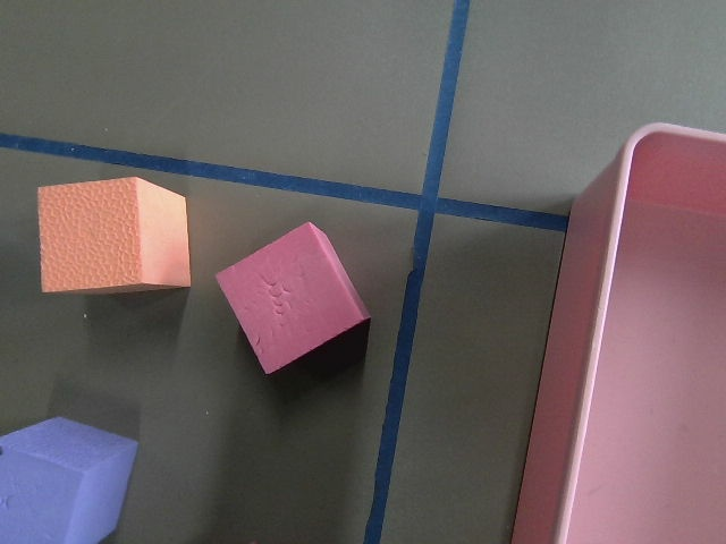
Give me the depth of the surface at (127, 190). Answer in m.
0.293 meters
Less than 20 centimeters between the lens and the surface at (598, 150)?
no
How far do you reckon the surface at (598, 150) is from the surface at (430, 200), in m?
0.109 meters
